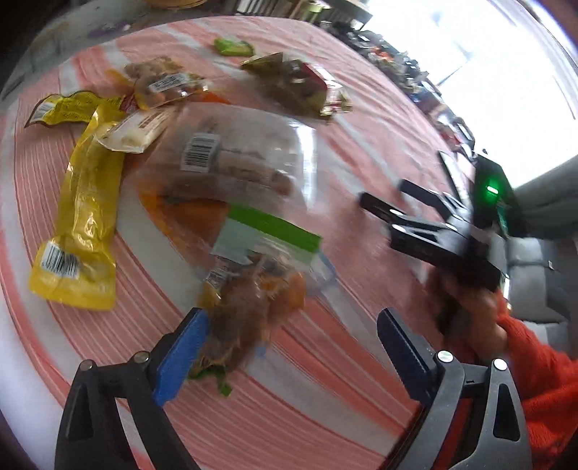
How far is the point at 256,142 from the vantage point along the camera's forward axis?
0.142 meters

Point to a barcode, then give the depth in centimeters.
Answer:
(200, 152), 13.0 centimeters

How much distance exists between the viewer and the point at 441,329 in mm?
218

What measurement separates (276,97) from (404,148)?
0.258 metres

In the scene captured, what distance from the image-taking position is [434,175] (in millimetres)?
371

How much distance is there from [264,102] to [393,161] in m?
0.210

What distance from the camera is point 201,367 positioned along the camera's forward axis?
0.118 m

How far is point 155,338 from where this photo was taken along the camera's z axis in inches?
4.69

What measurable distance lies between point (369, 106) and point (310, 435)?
0.481m

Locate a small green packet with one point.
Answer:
[233, 47]

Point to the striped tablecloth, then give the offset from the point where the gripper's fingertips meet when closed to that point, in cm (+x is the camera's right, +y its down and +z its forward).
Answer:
(325,405), offset (2.9, 9.8, 2.3)

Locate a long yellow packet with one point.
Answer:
(83, 224)

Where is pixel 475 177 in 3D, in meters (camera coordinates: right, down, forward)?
(0.147, -0.057, 0.126)

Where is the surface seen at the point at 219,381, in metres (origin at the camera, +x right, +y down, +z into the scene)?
(-0.050, 0.091, 0.128)

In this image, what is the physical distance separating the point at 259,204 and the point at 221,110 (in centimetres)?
8.4

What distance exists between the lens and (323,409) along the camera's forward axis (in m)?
0.152

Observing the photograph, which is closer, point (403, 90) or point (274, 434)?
point (274, 434)

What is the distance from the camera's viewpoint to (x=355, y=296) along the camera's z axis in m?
0.197

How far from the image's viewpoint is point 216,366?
11.8 centimetres

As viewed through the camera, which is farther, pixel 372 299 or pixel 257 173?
pixel 372 299

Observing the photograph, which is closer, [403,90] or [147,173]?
[147,173]
